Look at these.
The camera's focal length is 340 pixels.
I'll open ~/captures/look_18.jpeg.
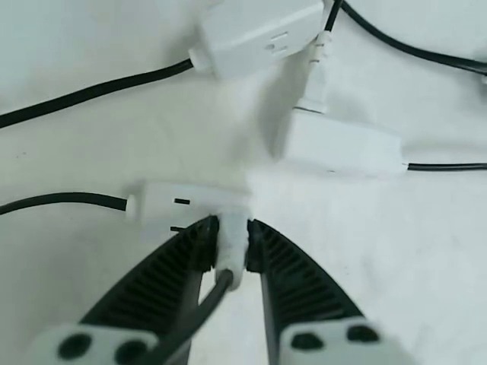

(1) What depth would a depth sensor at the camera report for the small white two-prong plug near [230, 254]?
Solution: about 0.115 m
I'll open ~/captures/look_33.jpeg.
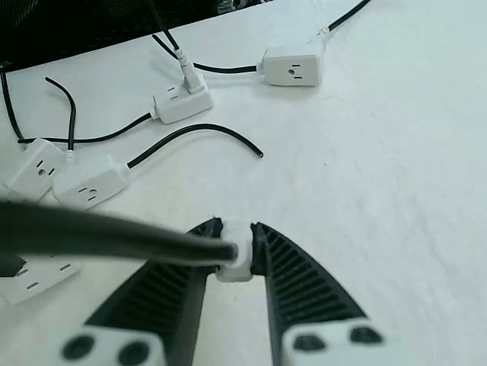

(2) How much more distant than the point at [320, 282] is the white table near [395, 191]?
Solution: about 0.122 m
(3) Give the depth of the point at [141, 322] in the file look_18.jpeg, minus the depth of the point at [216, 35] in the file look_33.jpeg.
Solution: -0.254 m
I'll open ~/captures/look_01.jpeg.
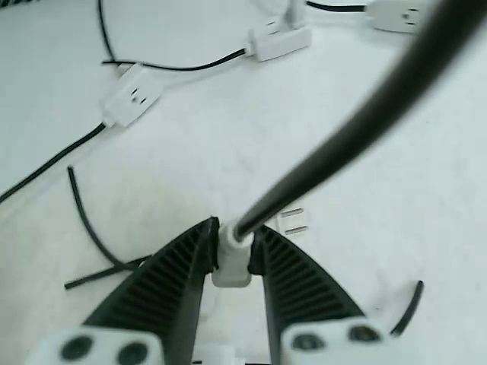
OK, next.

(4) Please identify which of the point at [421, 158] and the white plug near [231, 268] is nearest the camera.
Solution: the white plug near [231, 268]
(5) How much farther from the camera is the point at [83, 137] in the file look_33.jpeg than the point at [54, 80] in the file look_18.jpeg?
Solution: 0.149 m
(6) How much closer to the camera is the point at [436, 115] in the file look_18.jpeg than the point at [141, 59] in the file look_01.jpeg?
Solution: 0.172 m
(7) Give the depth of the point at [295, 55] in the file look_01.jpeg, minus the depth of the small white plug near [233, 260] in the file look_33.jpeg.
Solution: 0.167 m
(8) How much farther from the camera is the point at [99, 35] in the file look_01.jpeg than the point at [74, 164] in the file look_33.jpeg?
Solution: 0.086 m
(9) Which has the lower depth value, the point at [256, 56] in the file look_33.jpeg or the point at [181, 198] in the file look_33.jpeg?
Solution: the point at [181, 198] in the file look_33.jpeg
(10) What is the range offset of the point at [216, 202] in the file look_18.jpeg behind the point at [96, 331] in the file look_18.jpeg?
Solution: about 0.090 m
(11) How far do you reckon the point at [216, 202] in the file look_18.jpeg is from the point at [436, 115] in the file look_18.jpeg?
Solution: about 0.110 m
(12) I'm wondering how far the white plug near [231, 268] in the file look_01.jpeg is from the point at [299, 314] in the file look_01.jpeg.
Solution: about 0.042 m
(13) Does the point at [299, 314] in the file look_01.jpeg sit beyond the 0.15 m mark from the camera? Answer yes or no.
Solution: no
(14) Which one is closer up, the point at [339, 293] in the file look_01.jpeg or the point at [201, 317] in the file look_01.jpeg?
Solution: the point at [339, 293] in the file look_01.jpeg
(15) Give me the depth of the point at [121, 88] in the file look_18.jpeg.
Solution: about 0.162 m
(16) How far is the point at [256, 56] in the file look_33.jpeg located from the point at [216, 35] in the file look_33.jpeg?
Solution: about 0.054 m
